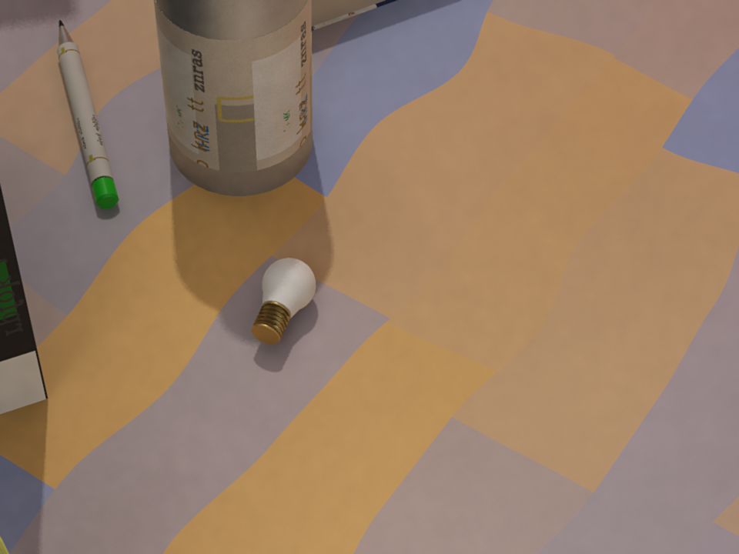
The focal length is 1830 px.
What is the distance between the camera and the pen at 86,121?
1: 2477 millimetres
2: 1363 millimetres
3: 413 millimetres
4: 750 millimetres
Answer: 4
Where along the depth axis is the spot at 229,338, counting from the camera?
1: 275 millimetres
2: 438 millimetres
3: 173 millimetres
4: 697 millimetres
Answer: 4
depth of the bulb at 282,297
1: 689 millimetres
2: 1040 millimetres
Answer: 1
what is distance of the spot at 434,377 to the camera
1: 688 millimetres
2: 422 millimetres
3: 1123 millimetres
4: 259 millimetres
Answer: 1
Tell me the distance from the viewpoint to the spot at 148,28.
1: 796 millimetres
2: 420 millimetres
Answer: 1
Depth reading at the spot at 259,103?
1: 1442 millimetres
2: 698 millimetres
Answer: 2
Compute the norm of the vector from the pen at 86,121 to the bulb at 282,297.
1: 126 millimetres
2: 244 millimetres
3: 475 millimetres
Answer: 1
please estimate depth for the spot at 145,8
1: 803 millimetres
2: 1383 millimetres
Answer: 1
